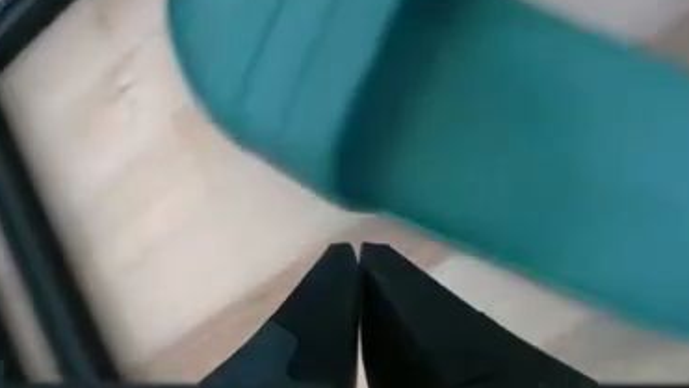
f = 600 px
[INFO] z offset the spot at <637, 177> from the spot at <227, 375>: 140 mm
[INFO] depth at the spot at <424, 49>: 224 mm
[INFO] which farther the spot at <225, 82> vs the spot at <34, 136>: the spot at <34, 136>
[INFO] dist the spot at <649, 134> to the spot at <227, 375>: 181 mm
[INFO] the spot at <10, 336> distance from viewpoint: 309 mm
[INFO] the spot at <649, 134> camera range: 200 mm
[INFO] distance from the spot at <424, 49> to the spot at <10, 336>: 259 mm
